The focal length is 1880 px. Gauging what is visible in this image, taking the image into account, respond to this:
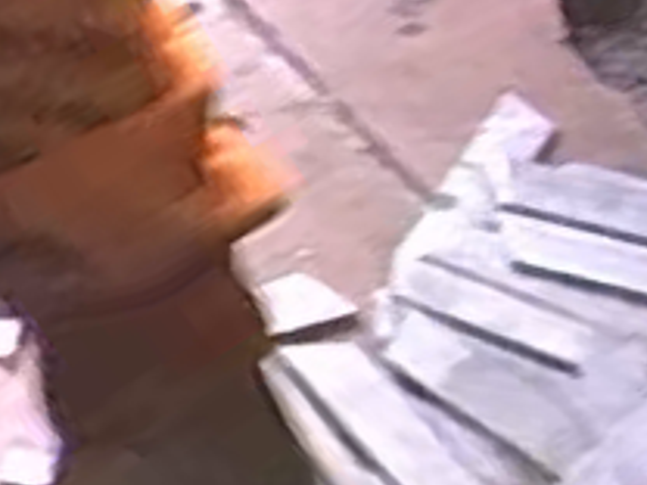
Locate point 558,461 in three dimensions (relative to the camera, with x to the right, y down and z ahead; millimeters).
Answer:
(76, 71, 606)

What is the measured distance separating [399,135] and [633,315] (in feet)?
0.443

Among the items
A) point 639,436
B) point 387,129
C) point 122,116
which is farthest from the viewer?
point 387,129

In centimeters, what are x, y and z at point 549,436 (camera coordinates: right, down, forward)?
(7.4, 6.4, 61.5)

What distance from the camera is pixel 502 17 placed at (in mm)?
780

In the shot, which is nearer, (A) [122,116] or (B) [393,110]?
(A) [122,116]

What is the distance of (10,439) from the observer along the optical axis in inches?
24.67

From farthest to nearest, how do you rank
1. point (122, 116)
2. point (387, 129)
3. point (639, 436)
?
point (387, 129) > point (639, 436) > point (122, 116)

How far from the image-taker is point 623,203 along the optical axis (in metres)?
0.677

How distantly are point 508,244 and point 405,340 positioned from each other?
59 mm

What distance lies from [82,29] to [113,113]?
0.73 inches

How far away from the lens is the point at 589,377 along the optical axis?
627 millimetres

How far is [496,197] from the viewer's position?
2.283 feet

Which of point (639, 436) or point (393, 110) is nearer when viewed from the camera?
point (639, 436)

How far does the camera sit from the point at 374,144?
0.729 m

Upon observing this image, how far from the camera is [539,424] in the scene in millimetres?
618

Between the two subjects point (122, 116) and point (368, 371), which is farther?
point (368, 371)

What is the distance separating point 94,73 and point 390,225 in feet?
1.039

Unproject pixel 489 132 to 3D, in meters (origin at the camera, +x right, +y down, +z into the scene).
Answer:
(0.064, -0.042, 0.721)

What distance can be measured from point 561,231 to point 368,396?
9.8 centimetres

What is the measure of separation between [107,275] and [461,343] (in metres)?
0.265

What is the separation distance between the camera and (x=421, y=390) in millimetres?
630

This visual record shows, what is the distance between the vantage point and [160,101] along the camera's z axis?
15.67 inches
